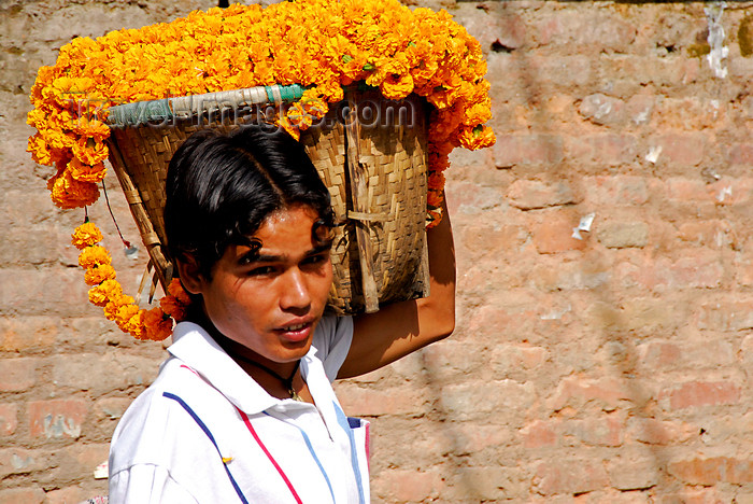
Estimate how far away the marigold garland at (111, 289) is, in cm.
287.7
